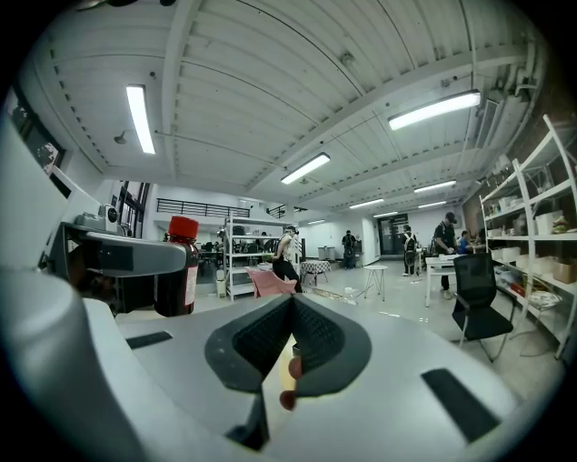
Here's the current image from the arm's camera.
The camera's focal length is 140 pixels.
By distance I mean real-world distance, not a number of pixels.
[request] How far does point (x=376, y=289) sit from point (x=398, y=190)?
[reply] About 3.38 meters, straight-line.
[request] distance between point (x=218, y=155) and point (x=233, y=233)?
[reply] Estimated: 1.77 meters.
[request] Distance of point (x=416, y=200) from the lens?
[reply] Depth: 4.14 meters.
[request] What's the as-the-crow-flies distance from point (x=330, y=176) to point (x=348, y=240)?
[reply] Around 2.90 meters, point to point.
